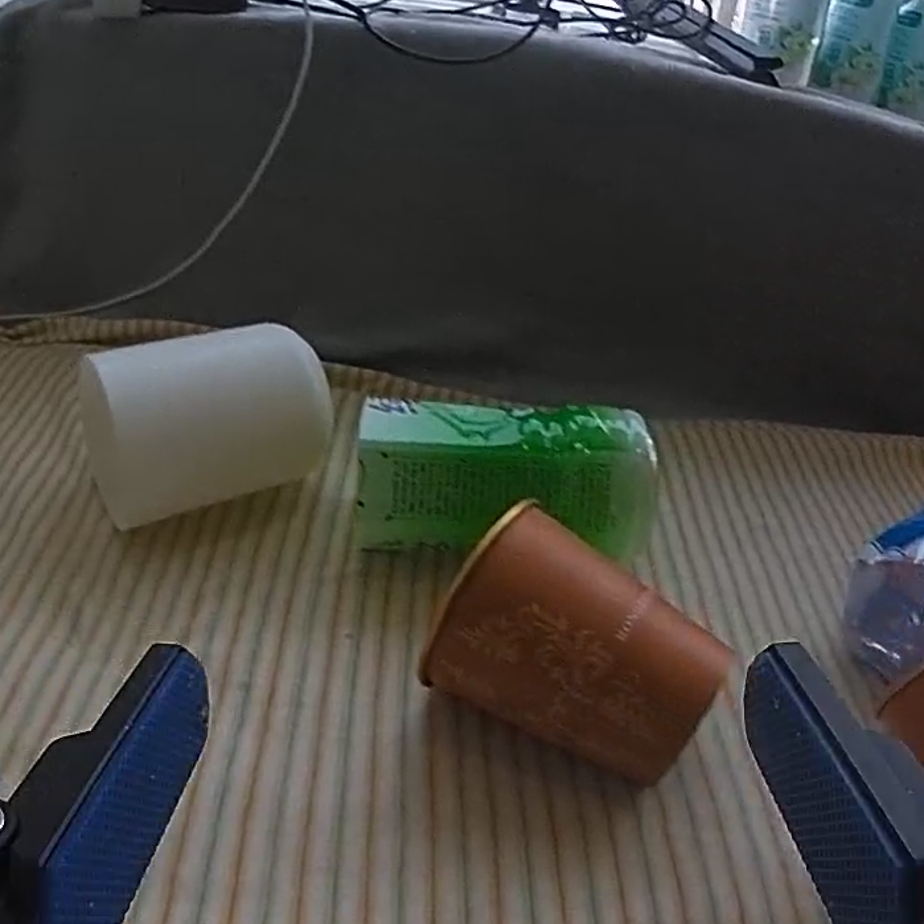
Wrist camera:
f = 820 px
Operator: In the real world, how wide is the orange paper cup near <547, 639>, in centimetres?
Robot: 5.7 cm
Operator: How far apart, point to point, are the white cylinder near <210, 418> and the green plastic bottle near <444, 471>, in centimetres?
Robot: 9.3 cm
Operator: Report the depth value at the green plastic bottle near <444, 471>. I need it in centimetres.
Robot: 30.5 cm
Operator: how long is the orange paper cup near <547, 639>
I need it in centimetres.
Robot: 8.4 cm
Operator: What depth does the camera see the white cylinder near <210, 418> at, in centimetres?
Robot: 30.2 cm
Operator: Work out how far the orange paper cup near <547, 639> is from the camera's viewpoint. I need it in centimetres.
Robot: 23.1 cm
